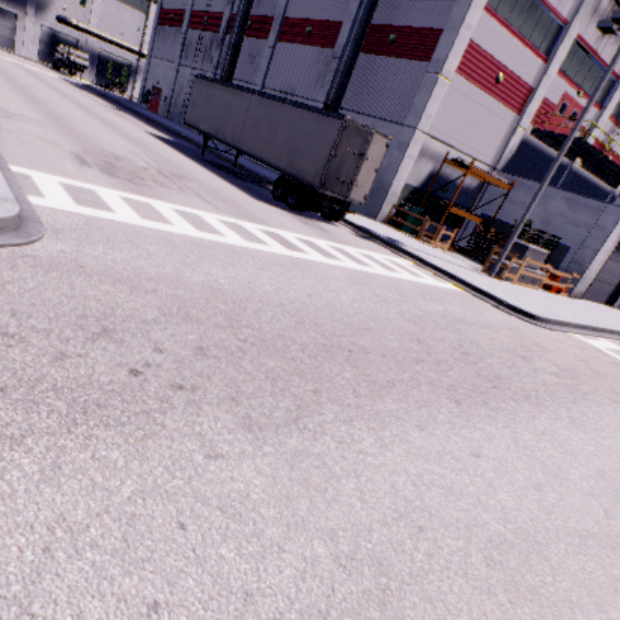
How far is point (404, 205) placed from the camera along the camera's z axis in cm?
2865

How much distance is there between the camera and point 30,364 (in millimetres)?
4184

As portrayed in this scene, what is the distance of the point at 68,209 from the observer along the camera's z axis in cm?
924

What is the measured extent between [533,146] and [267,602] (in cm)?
3635

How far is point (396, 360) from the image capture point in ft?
27.2

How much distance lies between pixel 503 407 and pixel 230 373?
4920mm

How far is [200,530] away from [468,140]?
30.8 m

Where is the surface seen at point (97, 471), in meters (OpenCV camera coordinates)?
(-1.58, 1.20, 3.29)

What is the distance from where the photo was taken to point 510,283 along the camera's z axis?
951 inches

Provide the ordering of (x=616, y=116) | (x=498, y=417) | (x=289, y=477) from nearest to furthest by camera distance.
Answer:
1. (x=289, y=477)
2. (x=498, y=417)
3. (x=616, y=116)

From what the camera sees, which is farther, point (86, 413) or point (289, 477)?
point (289, 477)

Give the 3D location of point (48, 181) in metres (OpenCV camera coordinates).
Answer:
(-5.87, -2.82, 10.71)

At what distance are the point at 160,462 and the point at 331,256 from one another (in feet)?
38.8

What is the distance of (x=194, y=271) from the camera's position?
864 cm

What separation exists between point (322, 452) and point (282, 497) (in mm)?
971

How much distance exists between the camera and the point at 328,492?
416cm

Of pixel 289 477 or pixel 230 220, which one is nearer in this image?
pixel 289 477

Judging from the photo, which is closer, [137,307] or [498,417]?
[137,307]

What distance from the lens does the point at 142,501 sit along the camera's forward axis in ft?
10.5

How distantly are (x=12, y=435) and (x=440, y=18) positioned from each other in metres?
29.5

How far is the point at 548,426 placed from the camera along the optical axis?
8087 millimetres

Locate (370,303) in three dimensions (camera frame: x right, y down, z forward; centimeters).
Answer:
(134, -7, 1139)

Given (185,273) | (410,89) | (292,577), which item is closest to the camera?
(292,577)
